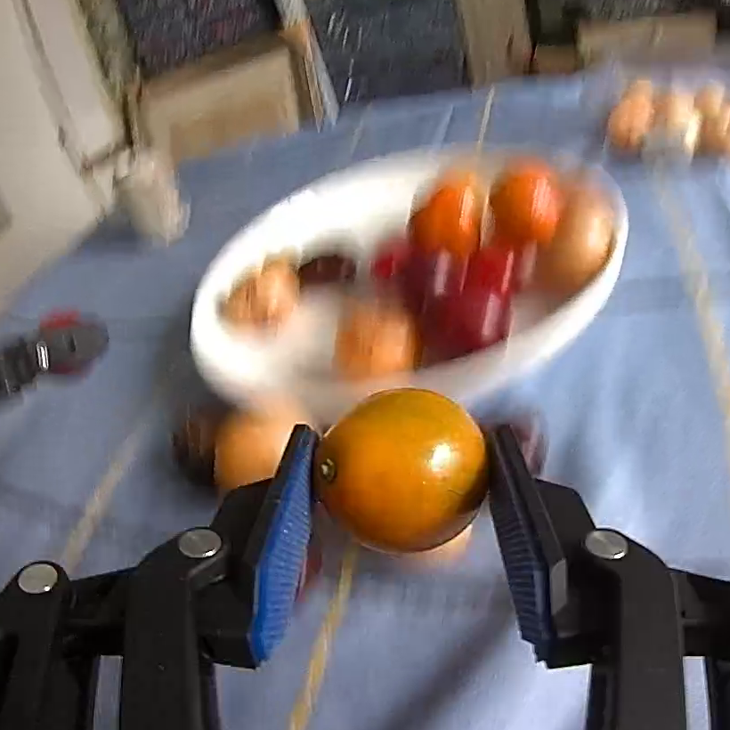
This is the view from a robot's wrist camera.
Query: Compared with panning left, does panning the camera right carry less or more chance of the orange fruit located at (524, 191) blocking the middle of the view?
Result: more
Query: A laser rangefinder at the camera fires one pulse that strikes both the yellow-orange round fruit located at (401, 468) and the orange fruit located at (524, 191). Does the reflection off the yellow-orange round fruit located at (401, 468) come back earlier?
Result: yes
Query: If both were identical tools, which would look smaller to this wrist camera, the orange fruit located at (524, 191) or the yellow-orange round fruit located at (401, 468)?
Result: the orange fruit
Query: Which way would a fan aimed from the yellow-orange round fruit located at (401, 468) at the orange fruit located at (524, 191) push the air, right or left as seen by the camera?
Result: right
